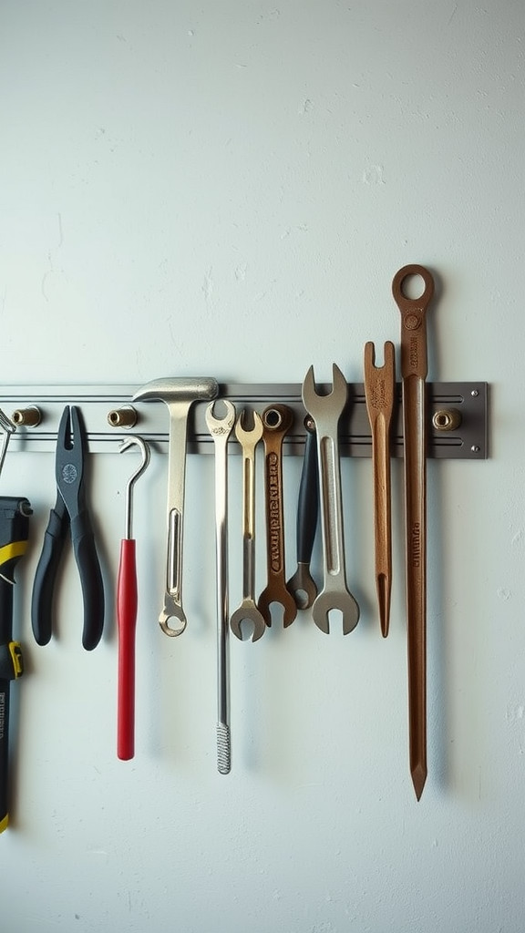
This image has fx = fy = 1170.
Q: How long is the hammer, as best you can tell?
(A) 437 mm (B) 207 mm
A: B
Q: Estimate how far the bronze wrench at (415, 504) lies from the hammer at (176, 479) in the physical scene.
(A) 194 mm (B) 120 mm
A: A
Q: Which would measure longer end to end, the combination wrench at (222, 585) or the bronze wrench at (415, 504)?
(A) the combination wrench (B) the bronze wrench
A: B
